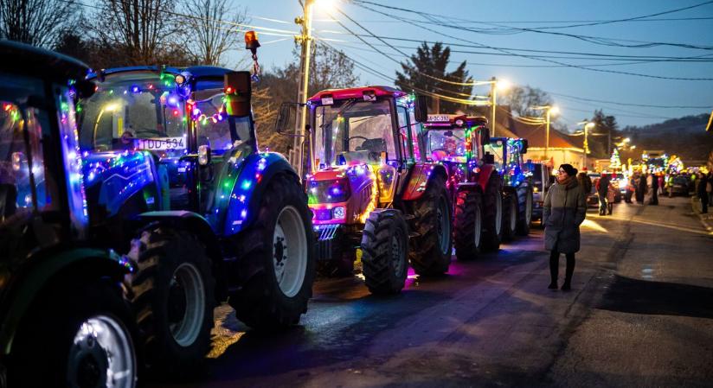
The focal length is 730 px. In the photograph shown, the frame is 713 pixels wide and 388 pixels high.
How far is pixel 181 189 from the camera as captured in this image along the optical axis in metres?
6.96

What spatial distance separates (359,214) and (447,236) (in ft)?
9.12

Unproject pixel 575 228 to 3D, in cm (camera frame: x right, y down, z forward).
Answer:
(328, 52, 1087)

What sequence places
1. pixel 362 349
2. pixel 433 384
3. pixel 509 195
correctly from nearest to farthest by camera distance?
pixel 433 384 → pixel 362 349 → pixel 509 195

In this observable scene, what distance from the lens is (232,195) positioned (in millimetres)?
7262

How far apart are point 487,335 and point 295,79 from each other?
124 ft

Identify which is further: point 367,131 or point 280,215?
point 367,131

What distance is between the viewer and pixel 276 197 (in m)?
7.66

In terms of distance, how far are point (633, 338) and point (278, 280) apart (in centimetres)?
378

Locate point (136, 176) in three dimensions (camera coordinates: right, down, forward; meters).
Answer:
(-1.85, -0.15, 6.09)

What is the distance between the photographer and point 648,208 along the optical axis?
3699cm

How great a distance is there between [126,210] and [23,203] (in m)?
1.83

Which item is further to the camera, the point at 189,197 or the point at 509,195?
the point at 509,195

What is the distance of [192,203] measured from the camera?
7.02m

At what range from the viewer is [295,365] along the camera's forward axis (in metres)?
6.41

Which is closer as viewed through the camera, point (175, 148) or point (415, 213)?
point (175, 148)

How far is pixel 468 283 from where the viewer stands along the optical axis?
11.5 meters

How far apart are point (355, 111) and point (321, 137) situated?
2.33 ft

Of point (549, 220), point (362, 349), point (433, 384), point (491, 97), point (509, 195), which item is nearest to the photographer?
point (433, 384)

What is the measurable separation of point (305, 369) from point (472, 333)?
2.15 m

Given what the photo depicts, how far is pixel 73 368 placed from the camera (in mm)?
4009

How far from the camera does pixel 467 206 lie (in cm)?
1469

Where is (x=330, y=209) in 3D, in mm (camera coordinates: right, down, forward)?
(-387, 229, 10672)
